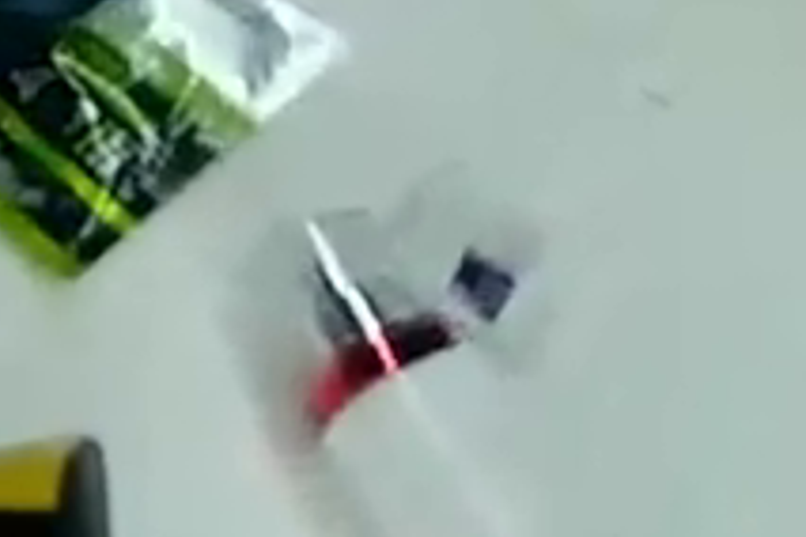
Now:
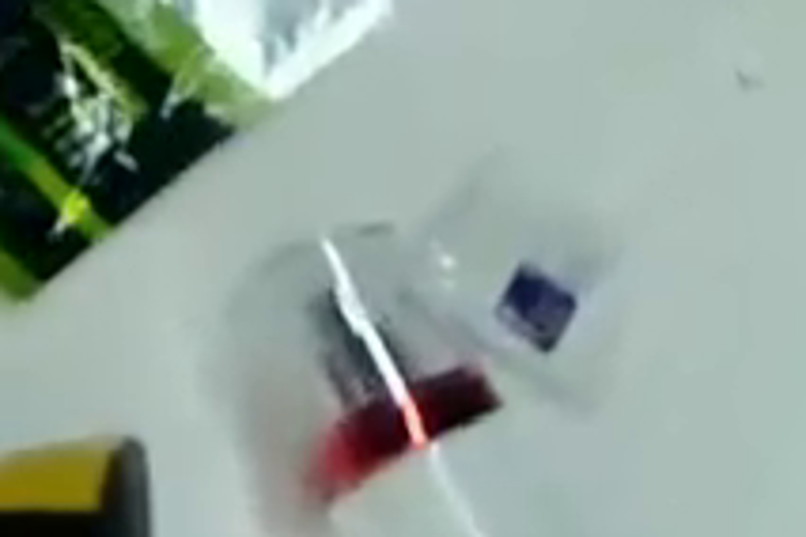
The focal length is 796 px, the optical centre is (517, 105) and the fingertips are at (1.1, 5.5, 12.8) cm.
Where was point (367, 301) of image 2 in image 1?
[349, 272]
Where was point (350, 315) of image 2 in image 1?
[336, 282]
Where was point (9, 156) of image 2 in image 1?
[49, 167]
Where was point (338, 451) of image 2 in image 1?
[335, 381]
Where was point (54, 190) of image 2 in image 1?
[88, 194]
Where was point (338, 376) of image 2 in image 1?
[329, 331]
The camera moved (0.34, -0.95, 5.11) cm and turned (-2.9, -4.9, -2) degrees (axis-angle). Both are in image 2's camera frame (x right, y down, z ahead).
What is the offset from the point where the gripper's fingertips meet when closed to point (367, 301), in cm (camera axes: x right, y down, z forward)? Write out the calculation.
In image 1: (349, 272)
Lens distortion: small
Without the rotation = (349, 272) rotated by (2.9, 4.9, 2) degrees = (415, 224)
Disparity in y = 224 - 301 = -77 px
Pixels from centre = 224 - 105 = 119 px
Depth = (focal length × move down - pixels from centre × move ahead) / disparity = (796 × (-0.95) - 119 × 5.11) / (-77) = (-756.2 - 608.09) / (-77) = -1364.29 / (-77) = 17.7 cm
Right of the camera ≈ -3.4 cm
Down from the camera ≈ 4.5 cm
Offset = (right, down, depth) - fingertips = (-3.4, 4.5, 17.7) - (1.1, 5.5, 12.8) = (-4.5, -1.0, 4.9) cm
Is that point where the fingertips would close? no
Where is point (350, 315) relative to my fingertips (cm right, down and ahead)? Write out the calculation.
In image 1: (336, 282)
Lens distortion: small
Without the rotation = (336, 282) rotated by (2.9, 4.9, 2) degrees = (403, 233)
Disparity in y = 233 - 315 = -82 px
Pixels from centre = 233 - 105 = 128 px
Depth = (focal length × move down - pixels from centre × move ahead) / disparity = (796 × (-0.95) - 128 × 5.11) / (-82) = (-756.2 - 654.08) / (-82) = -1410.28 / (-82) = 17.2 cm
Right of the camera ≈ -3.8 cm
Down from the camera ≈ 4.8 cm
Offset = (right, down, depth) - fingertips = (-3.8, 4.8, 17.2) - (1.1, 5.5, 12.8) = (-4.9, -0.7, 4.4) cm
Is that point where the fingertips would close? no
